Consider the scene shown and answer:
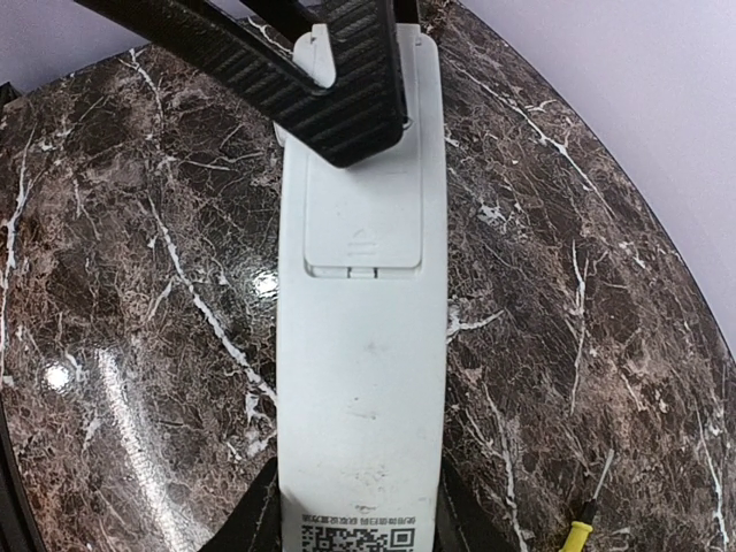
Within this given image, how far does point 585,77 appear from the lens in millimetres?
435

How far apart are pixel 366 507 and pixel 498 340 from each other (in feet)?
0.837

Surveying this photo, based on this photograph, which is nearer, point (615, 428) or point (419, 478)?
point (419, 478)

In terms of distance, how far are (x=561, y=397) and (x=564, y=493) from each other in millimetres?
81

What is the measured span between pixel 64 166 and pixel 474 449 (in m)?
0.449

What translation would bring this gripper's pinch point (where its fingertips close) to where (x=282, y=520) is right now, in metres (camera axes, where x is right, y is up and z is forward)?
(-0.017, -0.003, -0.018)

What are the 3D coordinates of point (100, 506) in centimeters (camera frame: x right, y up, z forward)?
(-18.1, -16.2, 20.4)

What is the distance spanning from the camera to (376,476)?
7.7 cm

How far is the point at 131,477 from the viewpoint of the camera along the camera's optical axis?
0.218 m

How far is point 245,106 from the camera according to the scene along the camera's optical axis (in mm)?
364

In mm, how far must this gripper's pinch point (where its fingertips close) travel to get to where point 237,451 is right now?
179

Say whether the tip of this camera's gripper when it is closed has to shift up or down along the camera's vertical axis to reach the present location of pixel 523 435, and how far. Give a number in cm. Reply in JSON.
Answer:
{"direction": "down", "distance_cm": 7.1}

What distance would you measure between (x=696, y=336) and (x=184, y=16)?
1.703ft

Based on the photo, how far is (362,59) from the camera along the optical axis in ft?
0.201

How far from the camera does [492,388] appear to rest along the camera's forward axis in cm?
28.2

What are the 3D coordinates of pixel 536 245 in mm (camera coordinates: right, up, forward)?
(169, 29, 344)

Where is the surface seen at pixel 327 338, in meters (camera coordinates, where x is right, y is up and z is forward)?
(-0.006, -0.013, 0.080)

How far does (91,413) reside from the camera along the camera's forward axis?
0.230 m

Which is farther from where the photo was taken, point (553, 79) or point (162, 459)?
point (553, 79)

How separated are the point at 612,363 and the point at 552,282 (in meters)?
0.098

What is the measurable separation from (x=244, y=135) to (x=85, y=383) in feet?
0.848

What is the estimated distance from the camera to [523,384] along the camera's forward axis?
28.7 cm

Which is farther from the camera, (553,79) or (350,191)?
(553,79)

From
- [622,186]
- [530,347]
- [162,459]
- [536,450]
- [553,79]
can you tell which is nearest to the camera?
[162,459]

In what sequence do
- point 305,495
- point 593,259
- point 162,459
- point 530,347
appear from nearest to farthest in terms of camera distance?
1. point 305,495
2. point 162,459
3. point 530,347
4. point 593,259

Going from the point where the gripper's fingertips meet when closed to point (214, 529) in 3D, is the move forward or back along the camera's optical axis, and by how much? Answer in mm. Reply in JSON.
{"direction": "forward", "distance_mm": 120}

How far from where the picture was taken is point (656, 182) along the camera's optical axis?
40.4 cm
